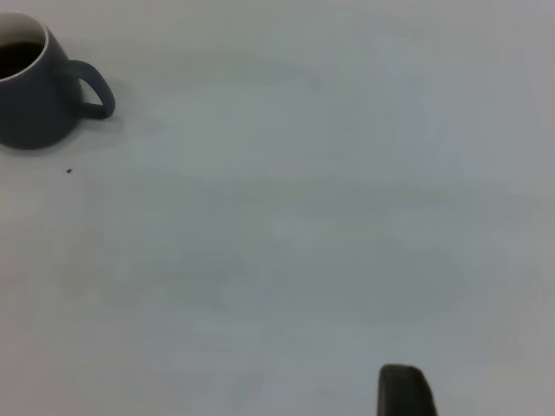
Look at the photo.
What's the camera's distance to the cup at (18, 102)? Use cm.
~53.7 centimetres.
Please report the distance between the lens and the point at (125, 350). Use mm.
~482 millimetres.
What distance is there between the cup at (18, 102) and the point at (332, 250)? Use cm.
~28.1 centimetres.
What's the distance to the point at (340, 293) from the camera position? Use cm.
~50.6 centimetres.
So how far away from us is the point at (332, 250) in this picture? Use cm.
~52.6 centimetres.
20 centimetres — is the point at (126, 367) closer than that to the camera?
No.
